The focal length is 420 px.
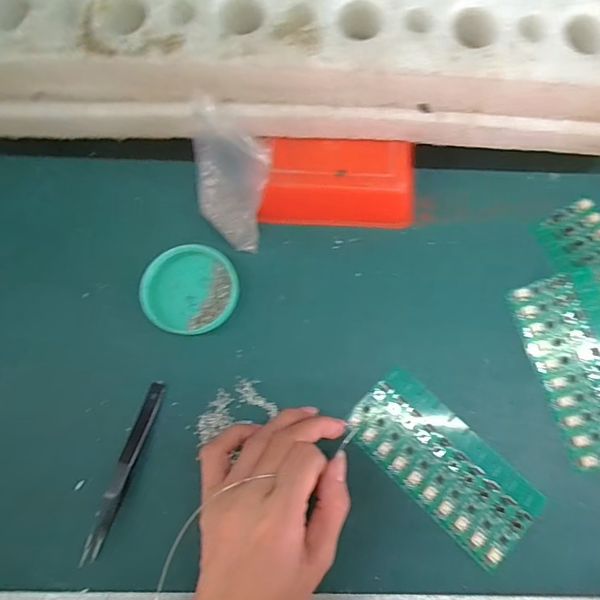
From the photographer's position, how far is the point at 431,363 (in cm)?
30.1

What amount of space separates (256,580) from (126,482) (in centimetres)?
12.2

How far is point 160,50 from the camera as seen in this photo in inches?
10.64

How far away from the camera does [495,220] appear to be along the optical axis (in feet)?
1.072

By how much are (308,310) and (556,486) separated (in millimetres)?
218

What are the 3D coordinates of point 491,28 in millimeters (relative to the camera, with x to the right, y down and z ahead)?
(119, -166, 250)

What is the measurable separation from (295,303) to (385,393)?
98mm

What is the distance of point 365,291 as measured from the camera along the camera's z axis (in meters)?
0.326

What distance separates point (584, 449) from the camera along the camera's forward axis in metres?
0.263

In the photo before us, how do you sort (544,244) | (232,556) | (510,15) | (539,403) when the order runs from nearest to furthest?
(232,556), (510,15), (539,403), (544,244)

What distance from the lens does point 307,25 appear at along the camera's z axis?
261 millimetres

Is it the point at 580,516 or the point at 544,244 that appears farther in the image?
the point at 544,244

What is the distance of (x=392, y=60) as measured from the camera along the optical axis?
0.250 metres

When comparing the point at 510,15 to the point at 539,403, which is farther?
the point at 539,403

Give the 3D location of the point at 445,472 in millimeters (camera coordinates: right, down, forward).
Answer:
(102, 121, 272)

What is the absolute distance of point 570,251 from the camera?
30.9 cm

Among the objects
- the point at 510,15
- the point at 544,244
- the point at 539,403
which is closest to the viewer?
the point at 510,15

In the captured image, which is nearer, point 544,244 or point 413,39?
point 413,39

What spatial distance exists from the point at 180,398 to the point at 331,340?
0.117 metres

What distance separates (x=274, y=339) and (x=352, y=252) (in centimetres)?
9.3

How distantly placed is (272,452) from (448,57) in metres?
0.262

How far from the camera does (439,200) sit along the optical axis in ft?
1.091

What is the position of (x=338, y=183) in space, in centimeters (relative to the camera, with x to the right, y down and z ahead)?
(3.0, -8.4, 30.7)
